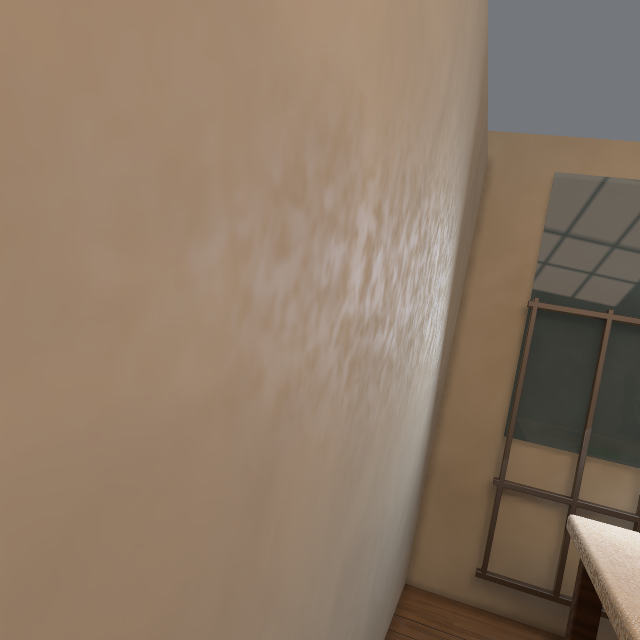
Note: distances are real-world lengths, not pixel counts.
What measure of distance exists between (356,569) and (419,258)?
0.699 metres

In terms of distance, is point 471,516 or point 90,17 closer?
point 90,17

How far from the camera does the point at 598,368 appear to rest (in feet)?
8.016

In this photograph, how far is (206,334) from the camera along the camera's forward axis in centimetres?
37.0

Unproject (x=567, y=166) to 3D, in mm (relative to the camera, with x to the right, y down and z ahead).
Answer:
(1212, -752, 2636)

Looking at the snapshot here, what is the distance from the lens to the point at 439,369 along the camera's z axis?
2.301 m

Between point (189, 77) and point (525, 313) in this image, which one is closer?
point (189, 77)

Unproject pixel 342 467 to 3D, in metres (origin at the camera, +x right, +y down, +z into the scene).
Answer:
(0.036, 0.234, 0.854)

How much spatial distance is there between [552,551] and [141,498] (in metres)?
2.697

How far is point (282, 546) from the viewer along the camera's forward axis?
2.060ft

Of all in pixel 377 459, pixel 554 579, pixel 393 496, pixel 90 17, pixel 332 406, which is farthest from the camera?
pixel 554 579

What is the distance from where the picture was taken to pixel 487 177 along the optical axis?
2.746m

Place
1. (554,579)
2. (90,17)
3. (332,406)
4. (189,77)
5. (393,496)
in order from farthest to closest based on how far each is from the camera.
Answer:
(554,579), (393,496), (332,406), (189,77), (90,17)

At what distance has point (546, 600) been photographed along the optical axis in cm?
252.9

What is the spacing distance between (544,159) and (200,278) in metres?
2.720

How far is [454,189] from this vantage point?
1603 mm

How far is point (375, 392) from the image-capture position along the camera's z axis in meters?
1.003

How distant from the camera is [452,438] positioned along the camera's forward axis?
8.879ft

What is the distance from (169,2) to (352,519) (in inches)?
36.66

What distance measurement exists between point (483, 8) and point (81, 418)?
1.598 m

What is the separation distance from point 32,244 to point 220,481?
270 millimetres

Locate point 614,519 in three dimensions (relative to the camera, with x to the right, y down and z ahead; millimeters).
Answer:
(1351, 915, 2470)

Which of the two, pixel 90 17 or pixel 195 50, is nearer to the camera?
pixel 90 17
